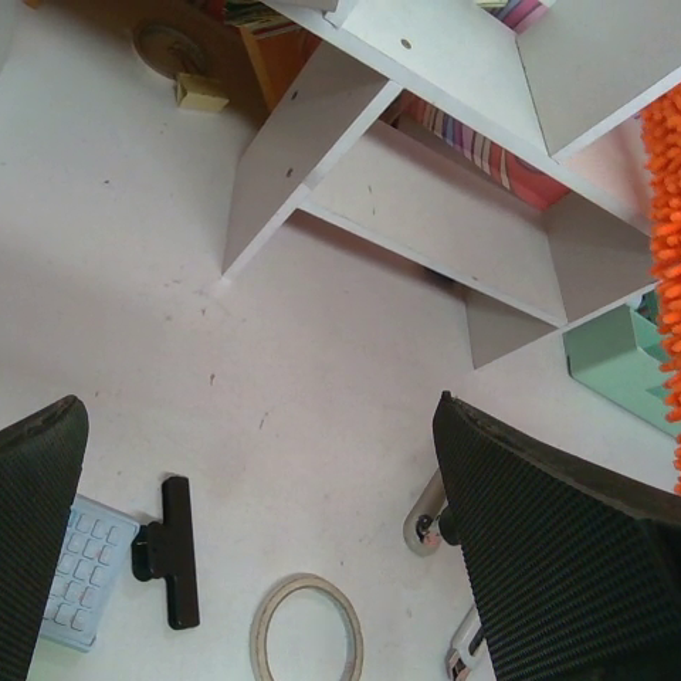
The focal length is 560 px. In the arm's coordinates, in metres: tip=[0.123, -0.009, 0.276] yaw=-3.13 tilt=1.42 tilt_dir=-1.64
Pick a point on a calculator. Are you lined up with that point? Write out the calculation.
Calculator: at (100, 538)
Where the gripper would land if lowered vertically: (60, 551)
Error right in the picture: about 0.020 m
Error up in the picture: about 0.008 m
Picture right, in the arm's axes = (cos(yaw), sin(yaw)) = (cos(-3.13), sin(-3.13)) = (-1.000, -0.012)
Picture up, in the arm's axes = (-sin(yaw), cos(yaw)) = (0.012, -1.000)
Move = error right * picture right + error up * picture up = 0.020 * (-1.000, -0.012) + 0.008 * (0.012, -1.000) = (-0.020, -0.008) m
New position = tip + move = (0.123, -0.009) + (-0.020, -0.008) = (0.103, -0.017) m
Length of the move = sqrt((-0.020)^2 + (-0.008)^2) = 0.022 m
Lined up (within 0.02 m)? 0.022 >= 0.02, so no
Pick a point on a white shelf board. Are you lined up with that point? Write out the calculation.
White shelf board: at (393, 192)
Where the gripper would land if lowered vertically: (60, 551)
Error right in the picture: about 0.206 m
Error up in the picture: about 0.297 m
Picture right, in the arm's axes = (cos(yaw), sin(yaw)) = (cos(-3.13), sin(-3.13)) = (-1.000, -0.012)
Picture up, in the arm's axes = (-sin(yaw), cos(yaw)) = (0.012, -1.000)
Move = error right * picture right + error up * picture up = 0.206 * (-1.000, -0.012) + 0.297 * (0.012, -1.000) = (-0.202, -0.299) m
New position = tip + move = (0.123, -0.009) + (-0.202, -0.299) = (-0.079, -0.308) m
Length of the move = sqrt((-0.202)^2 + (-0.299)^2) = 0.361 m
Lined up (within 0.02 m)? 0.361 >= 0.02, so no
